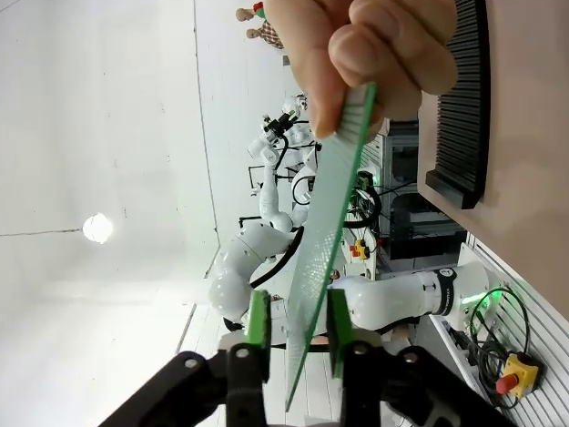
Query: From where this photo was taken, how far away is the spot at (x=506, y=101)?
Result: 437 millimetres
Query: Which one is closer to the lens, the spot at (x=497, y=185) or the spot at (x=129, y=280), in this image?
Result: the spot at (x=497, y=185)
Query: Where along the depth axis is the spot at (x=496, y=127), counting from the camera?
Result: 481 millimetres
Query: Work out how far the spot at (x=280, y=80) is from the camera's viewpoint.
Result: 4697 millimetres
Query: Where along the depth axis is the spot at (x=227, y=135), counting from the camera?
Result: 4945 millimetres
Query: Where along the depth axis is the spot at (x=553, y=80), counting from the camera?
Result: 314 millimetres
